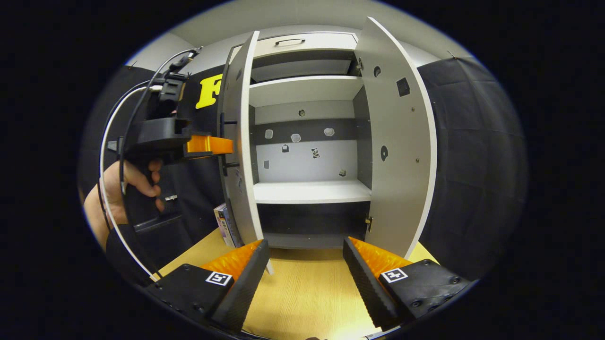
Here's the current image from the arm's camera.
### Tell me how far into the scene the shoe cabinet seen at (307, 189) sits, measured from the camera. Use mm.
569

### Which one's nearer, the spot at (257, 158) or the spot at (326, 272)?
spot at (326, 272)

### What's the depth of the spot at (280, 203) in this frame? Use mm.
466

### How far from the shoe cabinet seen at (307, 189) is the spot at (313, 272)? Use mm.
371

### For the spot at (313, 272) and the spot at (305, 70), which is farther from the camera?
spot at (305, 70)

